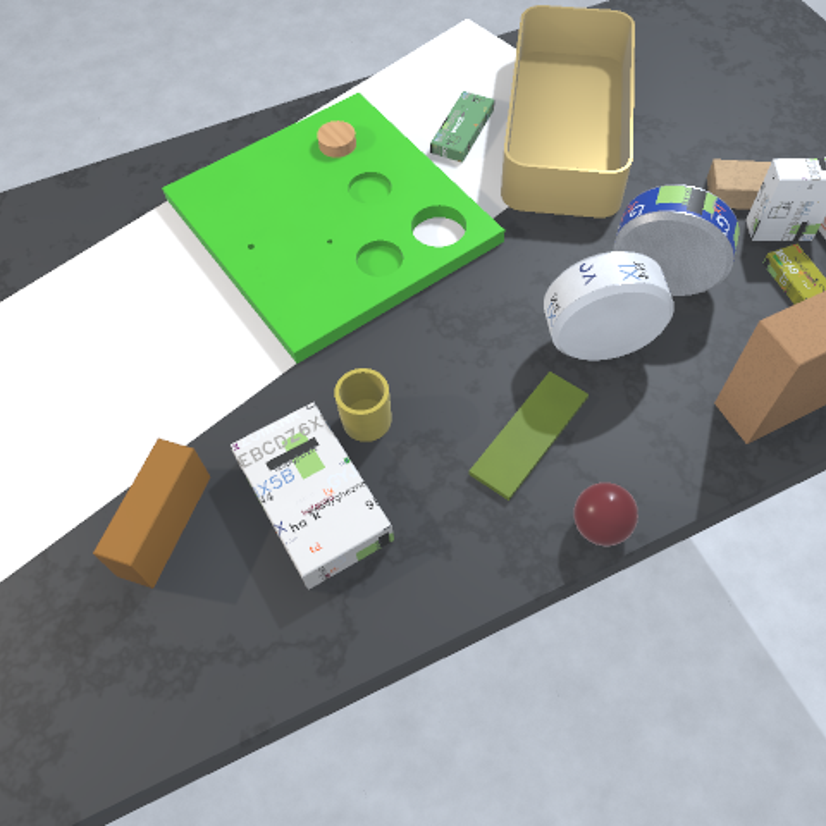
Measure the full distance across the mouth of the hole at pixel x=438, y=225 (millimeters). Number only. 44
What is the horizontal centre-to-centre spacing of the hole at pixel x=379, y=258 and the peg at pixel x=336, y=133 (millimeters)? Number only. 133
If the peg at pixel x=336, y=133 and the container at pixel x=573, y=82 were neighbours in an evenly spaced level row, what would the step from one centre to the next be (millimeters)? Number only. 201
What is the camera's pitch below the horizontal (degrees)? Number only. 60
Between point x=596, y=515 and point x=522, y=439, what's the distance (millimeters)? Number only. 85
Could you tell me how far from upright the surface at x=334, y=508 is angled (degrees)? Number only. 90
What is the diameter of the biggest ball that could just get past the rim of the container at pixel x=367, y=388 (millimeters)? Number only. 30
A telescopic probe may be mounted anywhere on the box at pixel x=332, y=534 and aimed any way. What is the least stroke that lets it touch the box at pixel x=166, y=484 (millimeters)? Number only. 20
